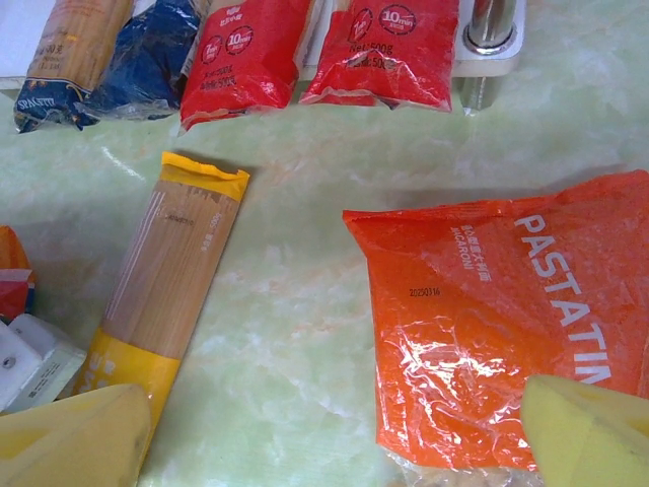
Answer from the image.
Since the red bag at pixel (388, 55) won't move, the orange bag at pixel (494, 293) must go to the left in the image to meet it.
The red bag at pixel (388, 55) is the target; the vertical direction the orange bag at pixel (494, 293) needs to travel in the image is up.
